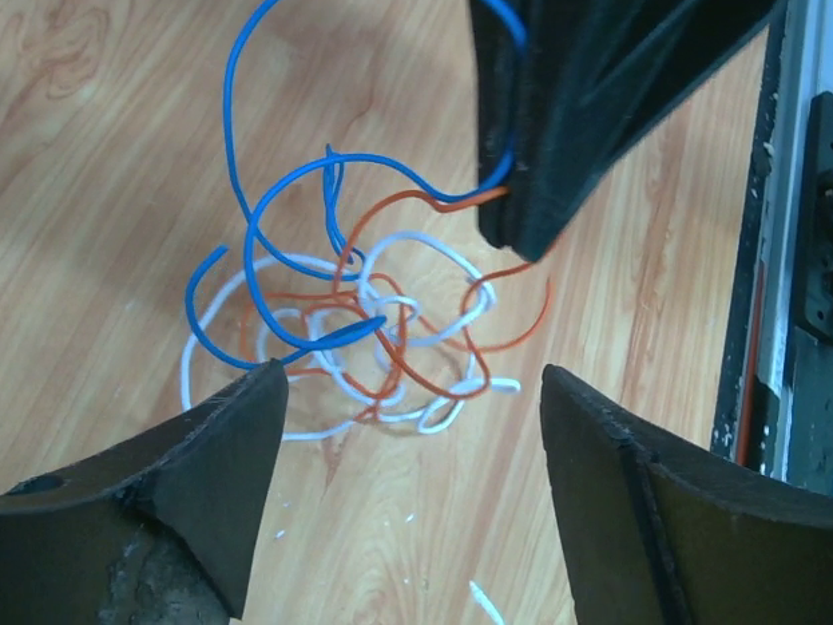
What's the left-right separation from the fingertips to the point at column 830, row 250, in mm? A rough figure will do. right 284
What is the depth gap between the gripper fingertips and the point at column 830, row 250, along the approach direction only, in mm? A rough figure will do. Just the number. 198
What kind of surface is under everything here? A light wood-grain surface
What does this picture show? Tangled blue, orange and white wires or cords lie on a wooden surface, with black gripper fingers at the bottom and another dark gripper-like part reaching in from the top.
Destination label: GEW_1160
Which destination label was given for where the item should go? The destination label is GEW_1160.
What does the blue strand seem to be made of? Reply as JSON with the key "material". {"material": "flexible plastic, or plastic-coated wire"}
